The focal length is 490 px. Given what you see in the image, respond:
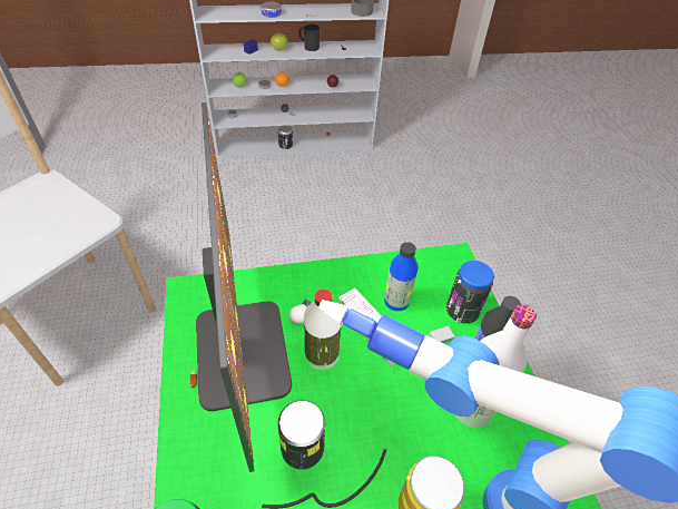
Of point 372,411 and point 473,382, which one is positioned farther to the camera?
point 372,411

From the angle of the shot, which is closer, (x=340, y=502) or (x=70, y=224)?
(x=340, y=502)

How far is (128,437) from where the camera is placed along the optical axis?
151.1 centimetres

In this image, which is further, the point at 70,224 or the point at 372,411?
the point at 70,224

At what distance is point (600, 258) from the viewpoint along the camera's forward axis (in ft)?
6.881

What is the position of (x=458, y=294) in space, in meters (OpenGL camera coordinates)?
(0.236, -0.080, -0.968)

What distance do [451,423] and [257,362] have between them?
1.227 ft

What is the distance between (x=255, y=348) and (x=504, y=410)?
0.498 meters

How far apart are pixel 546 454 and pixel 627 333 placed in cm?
142.8

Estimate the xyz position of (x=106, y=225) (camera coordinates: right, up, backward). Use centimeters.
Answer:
(-70.8, 8.8, -147.5)

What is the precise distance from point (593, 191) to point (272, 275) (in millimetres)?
1957

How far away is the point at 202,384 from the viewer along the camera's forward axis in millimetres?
896

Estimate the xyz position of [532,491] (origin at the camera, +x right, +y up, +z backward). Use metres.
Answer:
(0.256, -0.313, -0.647)

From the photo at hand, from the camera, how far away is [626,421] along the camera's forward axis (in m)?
0.509

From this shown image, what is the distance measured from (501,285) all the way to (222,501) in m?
1.491

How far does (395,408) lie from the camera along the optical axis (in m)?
0.892

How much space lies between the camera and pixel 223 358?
0.502 metres

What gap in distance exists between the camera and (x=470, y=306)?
38.23 inches

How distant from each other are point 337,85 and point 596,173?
1.392m

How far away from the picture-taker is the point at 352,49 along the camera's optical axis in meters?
2.209

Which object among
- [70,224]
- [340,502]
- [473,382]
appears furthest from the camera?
[70,224]

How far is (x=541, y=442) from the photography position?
0.698 meters

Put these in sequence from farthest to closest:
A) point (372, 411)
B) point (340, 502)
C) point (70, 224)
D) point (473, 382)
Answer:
point (70, 224), point (372, 411), point (340, 502), point (473, 382)
